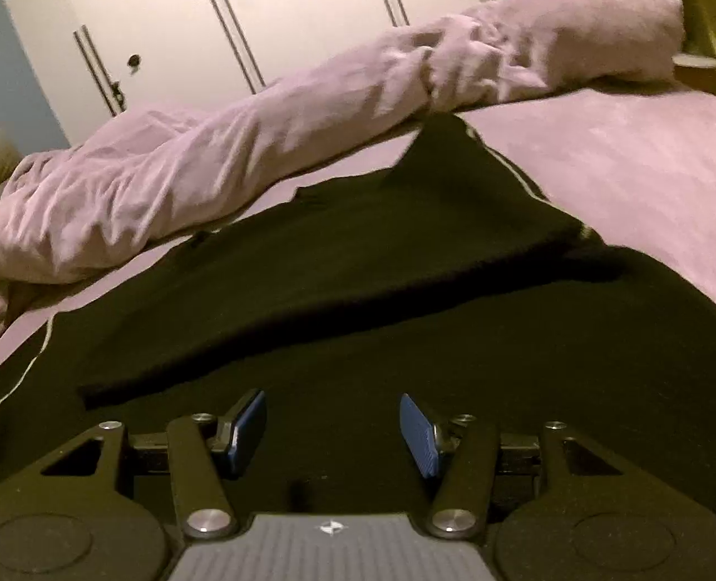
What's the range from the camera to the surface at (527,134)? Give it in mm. 434 mm
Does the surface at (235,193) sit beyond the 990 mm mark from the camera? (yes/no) no
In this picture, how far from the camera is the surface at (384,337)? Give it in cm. 24.2 cm
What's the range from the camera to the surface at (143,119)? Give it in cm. 86.5 cm
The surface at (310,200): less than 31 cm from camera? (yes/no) no
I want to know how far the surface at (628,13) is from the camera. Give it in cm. 38.5 cm
